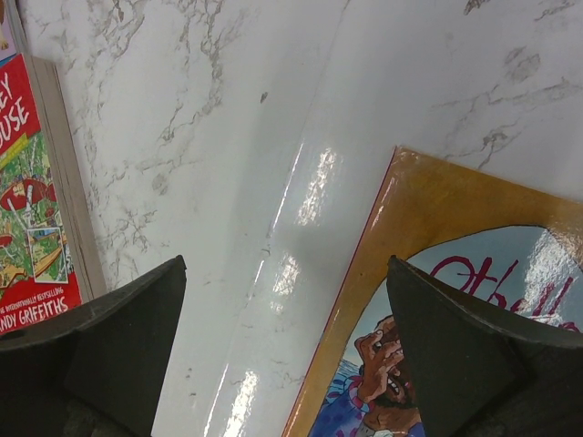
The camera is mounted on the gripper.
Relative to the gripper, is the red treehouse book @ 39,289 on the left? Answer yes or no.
Yes
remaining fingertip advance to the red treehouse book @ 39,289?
1.8in
